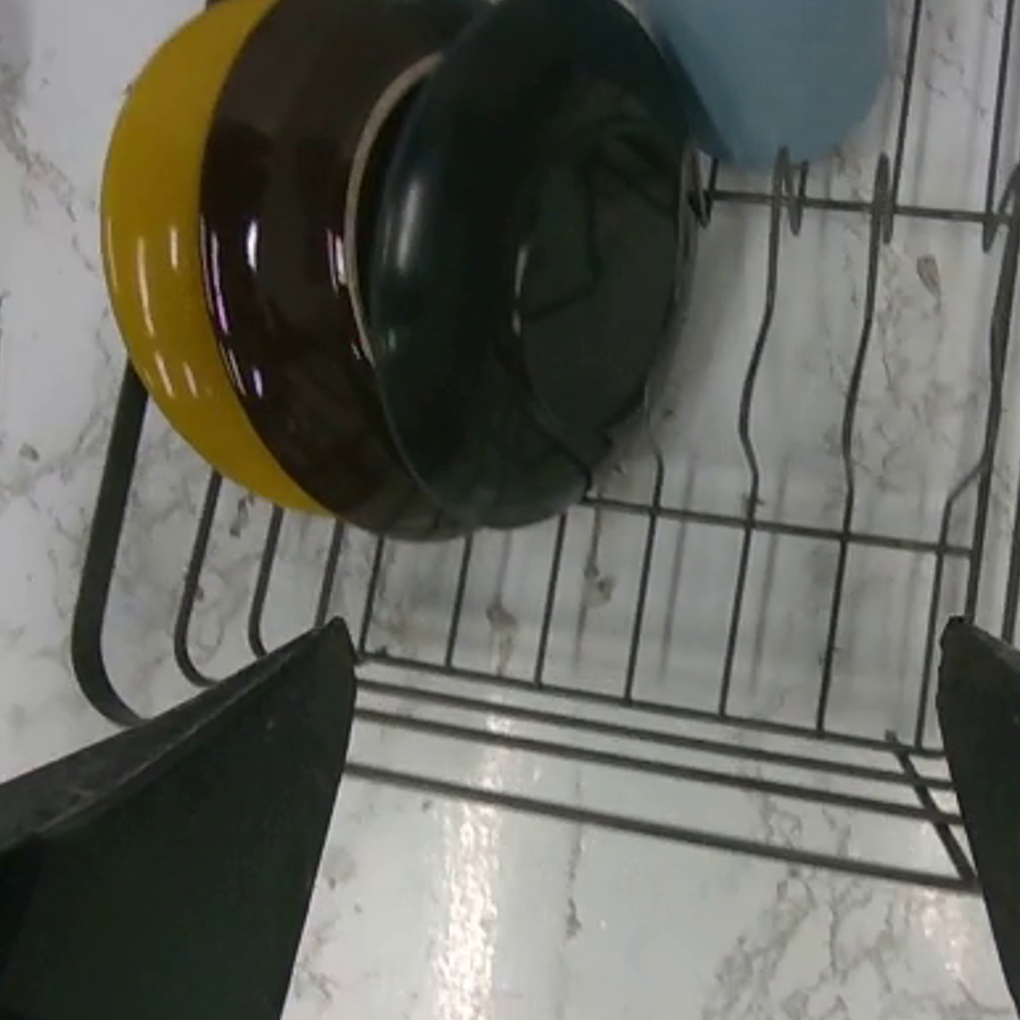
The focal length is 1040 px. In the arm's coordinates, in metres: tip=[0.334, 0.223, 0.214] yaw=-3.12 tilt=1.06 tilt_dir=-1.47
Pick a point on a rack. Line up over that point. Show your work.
Rack: pixel (751, 725)
Where the gripper would land: (736, 682)
Error right in the image ≈ 0.005 m
Error up in the image ≈ -0.014 m
Image right, in the arm's axes = (cos(yaw), sin(yaw)) = (cos(-3.12), sin(-3.12)) = (-1.000, -0.022)
Image up, in the arm's axes = (-sin(yaw), cos(yaw)) = (0.022, -1.000)
Move = error right × image right + error up × image up = 0.005 × (-1.000, -0.022) + (-0.014) × (0.022, -1.000) = (-0.005, 0.014) m
Goal = tip + move = (0.334, 0.223) + (-0.005, 0.014) = (0.329, 0.237) m
Length of the move = √((-0.005)² + 0.014²) = 0.015 m
Lined up to begin with (within 0.02 m)? 0.015 < 0.02, so yes
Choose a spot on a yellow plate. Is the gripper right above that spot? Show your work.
Yellow plate: pixel (151, 175)
Where the gripper would land: (736, 682)
Error right in the image ≈ -0.128 m
Error up in the image ≈ 0.117 m
Image right, in the arm's axes = (cos(yaw), sin(yaw)) = (cos(-3.12), sin(-3.12)) = (-1.000, -0.022)
Image up, in the arm's axes = (-sin(yaw), cos(yaw)) = (0.022, -1.000)
Move = error right × image right + error up × image up = -0.128 × (-1.000, -0.022) + 0.117 × (0.022, -1.000) = (0.131, -0.114) m
Goal = tip + move = (0.334, 0.223) + (0.131, -0.114) = (0.465, 0.109) m
Length of the move = √(0.131² + (-0.114)²) = 0.174 m
Lined up (within 0.02 m)? 0.174 ≥ 0.02, so no
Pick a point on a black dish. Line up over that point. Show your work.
Black dish: pixel (535, 241)
Where the gripper would land: (736, 682)
Error right in the image ≈ -0.042 m
Error up in the image ≈ 0.108 m
Image right, in the arm's axes = (cos(yaw), sin(yaw)) = (cos(-3.12), sin(-3.12)) = (-1.000, -0.022)
Image up, in the arm's axes = (-sin(yaw), cos(yaw)) = (0.022, -1.000)
Move = error right × image right + error up × image up = -0.042 × (-1.000, -0.022) + 0.108 × (0.022, -1.000) = (0.044, -0.107) m
Goal = tip + move = (0.334, 0.223) + (0.044, -0.107) = (0.378, 0.116) m
Length of the move = √(0.044² + (-0.107)²) = 0.116 m
Lined up to begin with (within 0.02 m)? 0.116 ≥ 0.02, so no
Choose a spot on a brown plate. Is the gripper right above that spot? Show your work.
Brown plate: pixel (310, 77)
Where the gripper would land: (736, 682)
Error right in the image ≈ -0.086 m
Error up in the image ≈ 0.135 m
Image right, in the arm's axes = (cos(yaw), sin(yaw)) = (cos(-3.12), sin(-3.12)) = (-1.000, -0.022)
Image up, in the arm's axes = (-sin(yaw), cos(yaw)) = (0.022, -1.000)
Move = error right × image right + error up × image up = -0.086 × (-1.000, -0.022) + 0.135 × (0.022, -1.000) = (0.089, -0.133) m
Goal = tip + move = (0.334, 0.223) + (0.089, -0.133) = (0.423, 0.090) m
Length of the move = √(0.089² + (-0.133)²) = 0.160 m
Lined up (within 0.02 m)? 0.160 ≥ 0.02, so no
